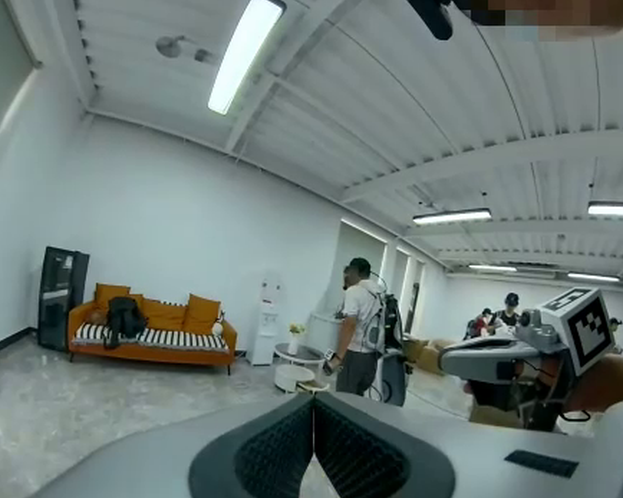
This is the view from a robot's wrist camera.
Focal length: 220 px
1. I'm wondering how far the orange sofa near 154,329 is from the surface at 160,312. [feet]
0.8 ft
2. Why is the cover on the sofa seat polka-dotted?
It's striped, not polka-dotted.
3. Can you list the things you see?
I see a sofa with cushions, a dark bag, a tall black cabinet, a white water dispenser, small round tables, flowers, several people, ceiling lights and a device with a square marker.
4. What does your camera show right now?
It shows a bright, white-walled room seen past dark gripper jaws, with a sofa by the wall, people wearing gear, and a hand-held device with a black-and-white marker on the right.
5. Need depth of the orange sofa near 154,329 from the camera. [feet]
6.6 ft
